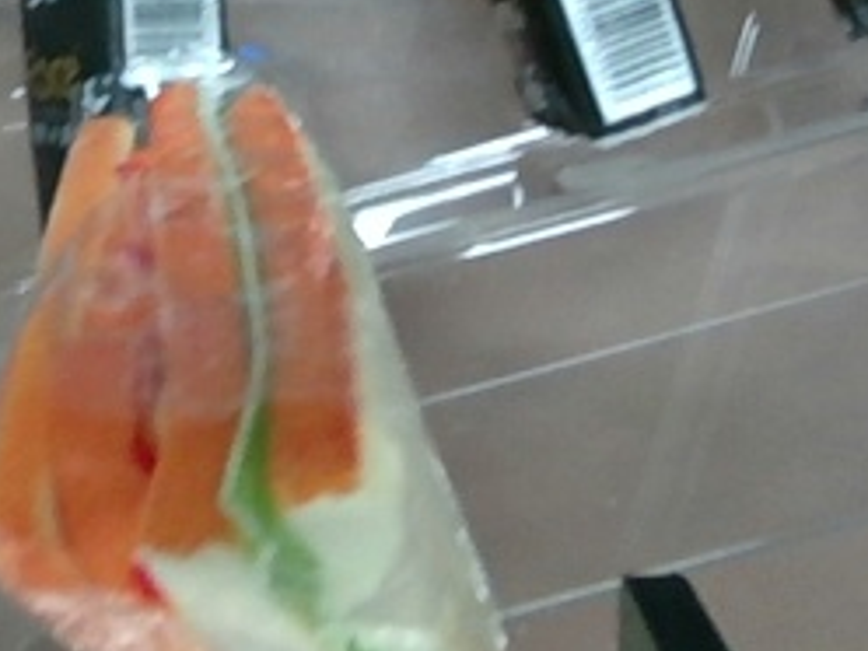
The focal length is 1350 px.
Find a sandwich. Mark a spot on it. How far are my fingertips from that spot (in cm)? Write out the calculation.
Where the fingertips would meet: at (238, 591), depth ≈ 15.5 cm
Sandwich: at (222, 463), depth ≈ 16.0 cm
Forward = object depth − fingertip depth = 16.0 − 15.5 = 0.5 cm
Right of the fingertips ≈ -0.2 cm
Down from the fingertips ≈ -1.3 cm
Total distance = √(forward² + right² + down²) = √(0.5² + (-0.2)² + (-1.3)²) = 1.4 cm
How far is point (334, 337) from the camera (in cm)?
17.0
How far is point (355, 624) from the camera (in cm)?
16.7
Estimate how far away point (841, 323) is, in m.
0.270
